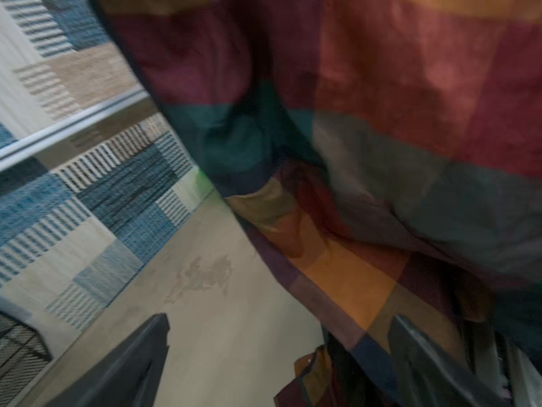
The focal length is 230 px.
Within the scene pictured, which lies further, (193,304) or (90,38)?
(90,38)

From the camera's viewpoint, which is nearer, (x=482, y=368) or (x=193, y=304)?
(x=482, y=368)

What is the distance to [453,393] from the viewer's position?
0.216 ft

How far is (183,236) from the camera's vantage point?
71.9 centimetres

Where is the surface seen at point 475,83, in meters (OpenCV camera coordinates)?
(0.065, -0.036, 0.070)

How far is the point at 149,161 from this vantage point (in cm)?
72.2

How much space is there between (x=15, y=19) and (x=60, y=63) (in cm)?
8.9

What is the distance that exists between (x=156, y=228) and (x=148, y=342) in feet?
2.417

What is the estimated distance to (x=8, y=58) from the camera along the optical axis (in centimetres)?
47.2

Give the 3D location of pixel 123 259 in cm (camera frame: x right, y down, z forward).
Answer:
(-42.3, 14.9, 66.9)

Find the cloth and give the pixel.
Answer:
[422, 140]

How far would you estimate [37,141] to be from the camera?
0.471 metres

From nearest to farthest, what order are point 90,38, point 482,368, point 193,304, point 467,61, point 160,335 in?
point 467,61
point 160,335
point 482,368
point 193,304
point 90,38

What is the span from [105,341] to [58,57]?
618 mm

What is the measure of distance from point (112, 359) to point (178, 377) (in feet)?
1.358

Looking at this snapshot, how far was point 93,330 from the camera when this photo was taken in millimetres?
567

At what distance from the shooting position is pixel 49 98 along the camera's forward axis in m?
0.526

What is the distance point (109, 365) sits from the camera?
6.6cm
